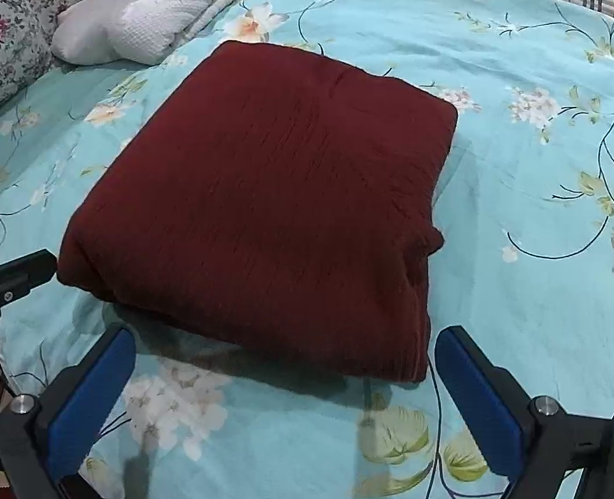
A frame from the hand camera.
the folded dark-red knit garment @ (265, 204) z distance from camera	18 cm
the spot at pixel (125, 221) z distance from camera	18 cm
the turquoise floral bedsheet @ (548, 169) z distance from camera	25 cm
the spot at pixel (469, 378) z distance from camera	9 cm
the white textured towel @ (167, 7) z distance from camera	42 cm
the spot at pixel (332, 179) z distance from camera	19 cm
